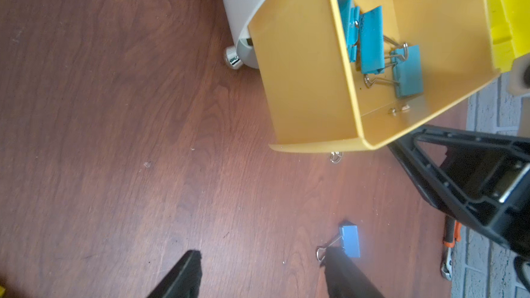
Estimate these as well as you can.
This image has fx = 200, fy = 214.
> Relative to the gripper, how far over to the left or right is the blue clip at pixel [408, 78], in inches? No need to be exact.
Right by 6 inches.
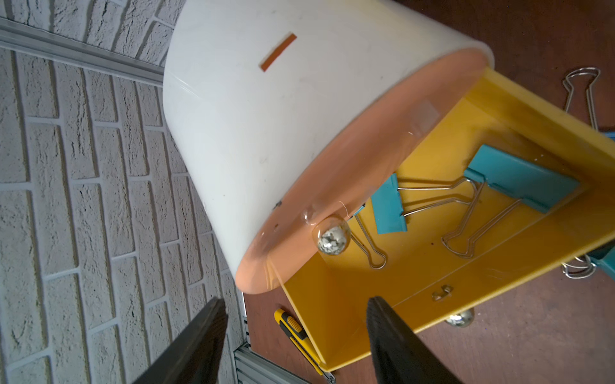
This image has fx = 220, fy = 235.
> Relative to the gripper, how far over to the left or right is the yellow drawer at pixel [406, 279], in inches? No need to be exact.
Right by 4 inches.
